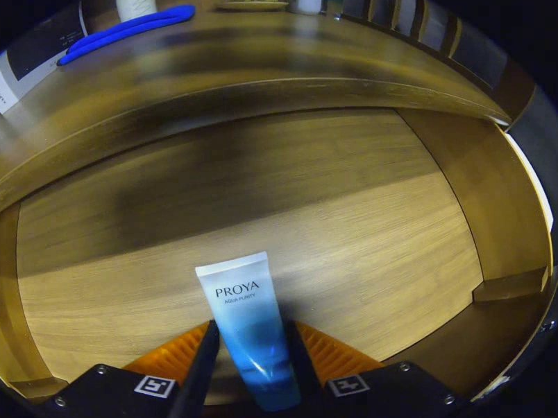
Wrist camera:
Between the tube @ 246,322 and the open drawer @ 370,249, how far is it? 10.6 centimeters
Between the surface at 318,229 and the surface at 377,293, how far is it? 7.3 centimeters
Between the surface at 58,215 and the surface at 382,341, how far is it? 31.3 centimeters
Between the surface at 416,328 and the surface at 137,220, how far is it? 24.9 centimeters
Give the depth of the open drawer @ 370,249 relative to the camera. 15.9 centimeters
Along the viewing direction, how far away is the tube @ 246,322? 11.4 centimeters
